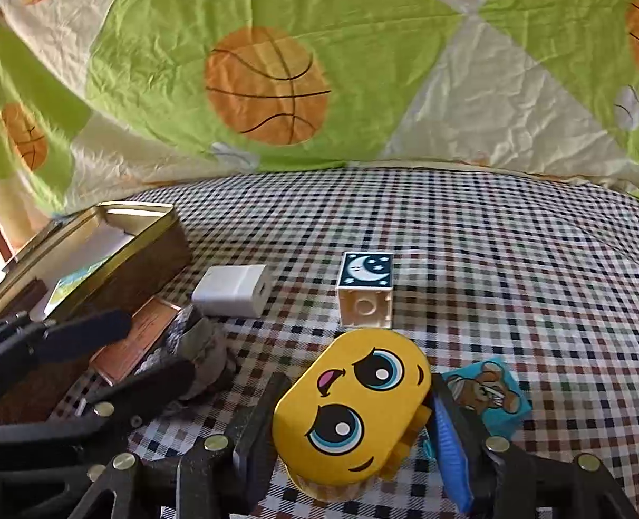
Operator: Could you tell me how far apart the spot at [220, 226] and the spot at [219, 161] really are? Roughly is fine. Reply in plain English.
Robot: About 15 centimetres.
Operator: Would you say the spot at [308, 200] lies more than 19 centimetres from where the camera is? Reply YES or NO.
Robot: YES
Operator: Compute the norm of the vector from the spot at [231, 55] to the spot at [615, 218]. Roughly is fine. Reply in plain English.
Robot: Around 49 centimetres, point to point.
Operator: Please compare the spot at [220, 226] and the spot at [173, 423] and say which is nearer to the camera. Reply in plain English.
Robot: The spot at [173, 423] is closer.
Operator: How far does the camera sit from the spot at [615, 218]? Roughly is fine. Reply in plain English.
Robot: 26 centimetres from the camera.
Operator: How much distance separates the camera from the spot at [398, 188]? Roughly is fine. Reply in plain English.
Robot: Roughly 36 centimetres from the viewpoint.
